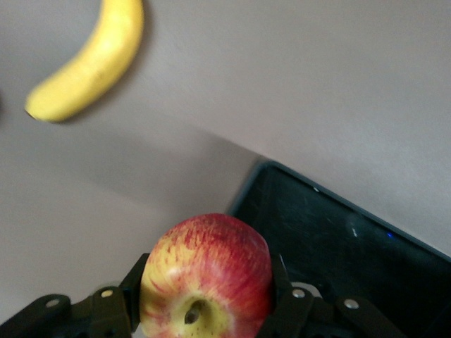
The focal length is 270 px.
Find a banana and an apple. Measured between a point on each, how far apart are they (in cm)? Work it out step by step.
Banana: at (107, 54), depth ≈ 27.5 cm
Apple: at (207, 278), depth ≈ 12.0 cm
Offset across the image ≈ 20.1 cm
Depth offset = 27.5 - 12.0 = 15.5 cm
Straight-line distance = sqrt(offset across the image^2 + depth offset^2) = sqrt(20.1^2 + 15.5^2) = 25.4 cm
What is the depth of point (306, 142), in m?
0.313
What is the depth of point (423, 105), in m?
0.298
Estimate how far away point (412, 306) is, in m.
0.339
